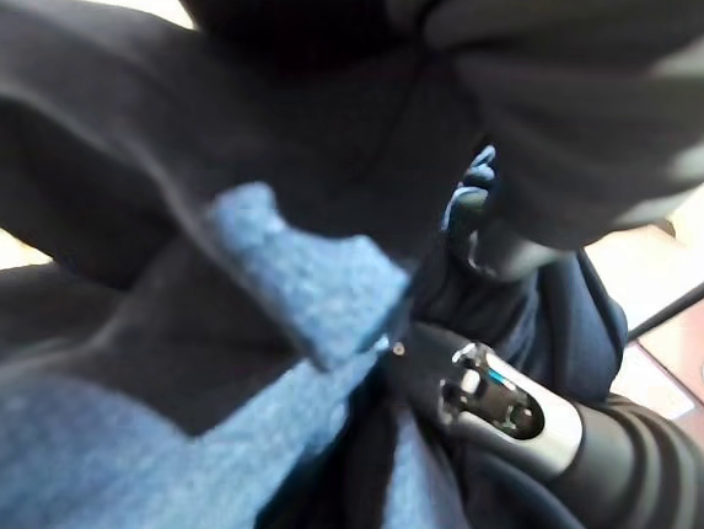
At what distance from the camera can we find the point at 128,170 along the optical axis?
7.2 cm

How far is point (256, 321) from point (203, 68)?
4.8 centimetres

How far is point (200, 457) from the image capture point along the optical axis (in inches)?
2.56

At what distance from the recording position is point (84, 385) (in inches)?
2.47

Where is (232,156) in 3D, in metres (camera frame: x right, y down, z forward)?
(-0.022, -0.020, 0.073)

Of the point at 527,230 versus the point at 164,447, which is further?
the point at 527,230

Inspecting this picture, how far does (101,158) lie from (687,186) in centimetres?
10.0

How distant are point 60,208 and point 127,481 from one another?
0.055 metres

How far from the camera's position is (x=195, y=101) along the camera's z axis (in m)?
0.075

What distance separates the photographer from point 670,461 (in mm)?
107

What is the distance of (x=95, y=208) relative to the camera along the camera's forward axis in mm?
79

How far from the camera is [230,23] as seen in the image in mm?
77

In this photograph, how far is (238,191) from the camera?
2.76 inches

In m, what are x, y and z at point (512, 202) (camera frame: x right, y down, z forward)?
(0.035, -0.013, 0.085)

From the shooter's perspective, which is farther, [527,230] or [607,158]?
[527,230]

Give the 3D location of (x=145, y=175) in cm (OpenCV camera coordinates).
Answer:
(-3.7, -1.6, 7.1)

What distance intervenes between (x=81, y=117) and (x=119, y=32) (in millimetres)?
18

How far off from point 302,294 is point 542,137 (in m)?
0.048

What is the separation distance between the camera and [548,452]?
0.333 ft

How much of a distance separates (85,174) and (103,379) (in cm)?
3.9
